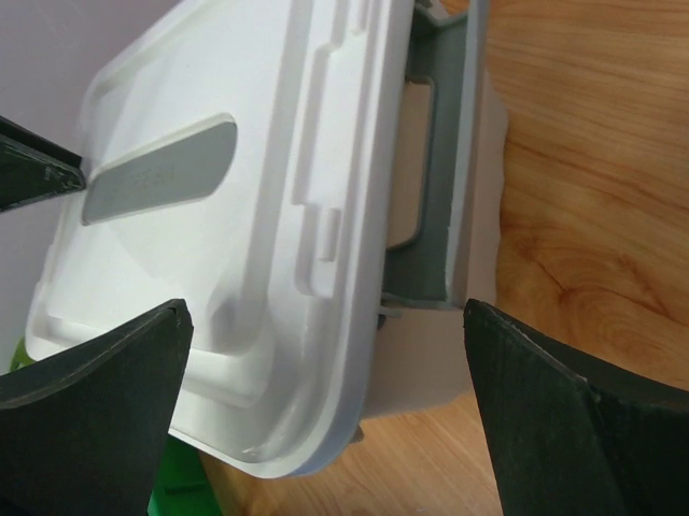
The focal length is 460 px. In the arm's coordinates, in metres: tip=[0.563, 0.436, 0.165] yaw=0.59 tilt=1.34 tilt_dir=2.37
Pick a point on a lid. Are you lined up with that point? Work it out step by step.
Lid: at (225, 219)
Where the gripper would land if lowered straight down: (308, 311)
Offset right in the picture ≈ -0.024 m
Offset up in the picture ≈ 0.034 m
Picture right, in the arm's axes = (cos(yaw), sin(yaw)) = (cos(0.59), sin(0.59)) = (0.831, 0.556)
Picture up, in the arm's axes = (-sin(yaw), cos(yaw)) = (-0.556, 0.831)
Move = offset right × picture right + offset up × picture up = -0.024 × (0.831, 0.556) + 0.034 × (-0.556, 0.831) = (-0.039, 0.015) m
New position = tip + move = (0.563, 0.436) + (-0.039, 0.015) = (0.524, 0.451) m
Distance to move = √((-0.039)² + 0.015²) = 0.042 m
Lined up (within 0.02 m)? 0.042 ≥ 0.02, so no
